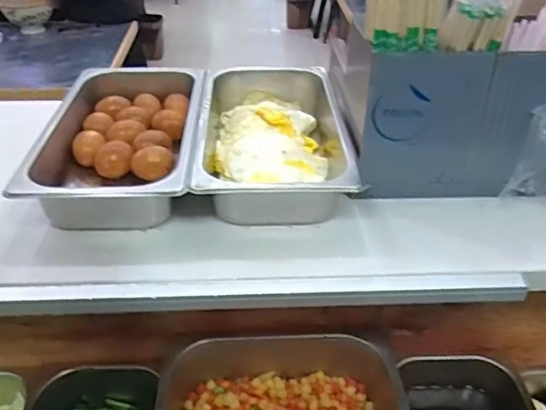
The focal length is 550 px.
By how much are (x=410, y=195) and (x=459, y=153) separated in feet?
0.236

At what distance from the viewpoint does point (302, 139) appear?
2.299 feet

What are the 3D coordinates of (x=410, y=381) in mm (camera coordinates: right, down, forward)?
(175, 226, 700)

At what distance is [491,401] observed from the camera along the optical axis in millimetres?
678

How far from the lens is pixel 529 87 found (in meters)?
0.546

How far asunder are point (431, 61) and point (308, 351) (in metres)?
0.381

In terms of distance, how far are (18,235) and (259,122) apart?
315 millimetres

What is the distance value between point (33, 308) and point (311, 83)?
46.1cm

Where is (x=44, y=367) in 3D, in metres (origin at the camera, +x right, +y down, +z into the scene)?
(-0.276, 0.197, 0.664)

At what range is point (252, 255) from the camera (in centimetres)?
55.1

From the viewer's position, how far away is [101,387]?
0.695 meters

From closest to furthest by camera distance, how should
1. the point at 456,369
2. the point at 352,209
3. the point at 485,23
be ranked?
the point at 485,23 < the point at 352,209 < the point at 456,369

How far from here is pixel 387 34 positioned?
0.511 metres

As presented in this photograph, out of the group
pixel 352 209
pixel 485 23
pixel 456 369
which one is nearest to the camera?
pixel 485 23

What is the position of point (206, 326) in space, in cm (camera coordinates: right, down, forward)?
(-7.7, 14.0, 63.1)

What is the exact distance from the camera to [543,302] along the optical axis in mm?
662

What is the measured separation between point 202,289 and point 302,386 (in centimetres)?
23.3

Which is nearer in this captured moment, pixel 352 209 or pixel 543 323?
pixel 352 209

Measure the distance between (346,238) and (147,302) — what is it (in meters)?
0.209

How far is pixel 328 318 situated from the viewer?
65.1cm

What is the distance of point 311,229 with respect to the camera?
581mm

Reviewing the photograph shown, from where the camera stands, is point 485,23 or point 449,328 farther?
point 449,328

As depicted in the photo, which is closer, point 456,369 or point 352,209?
point 352,209
